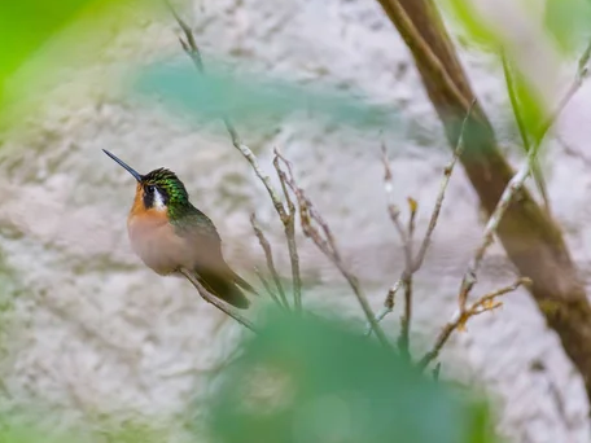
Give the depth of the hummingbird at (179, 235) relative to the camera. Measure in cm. About 63.1 cm.
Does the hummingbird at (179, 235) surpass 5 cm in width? No.
